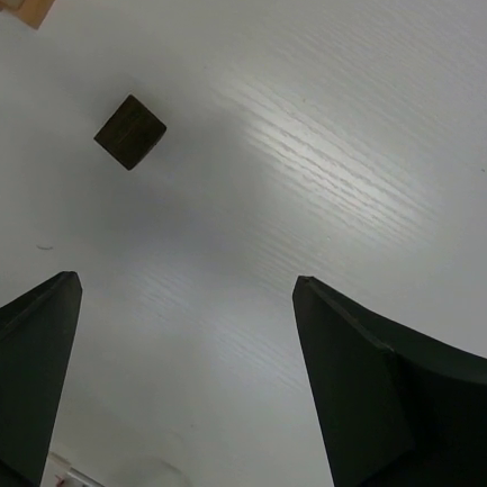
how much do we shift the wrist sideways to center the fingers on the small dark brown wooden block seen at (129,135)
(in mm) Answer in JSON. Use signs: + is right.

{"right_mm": -33}

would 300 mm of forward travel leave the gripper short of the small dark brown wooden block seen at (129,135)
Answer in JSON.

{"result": false}

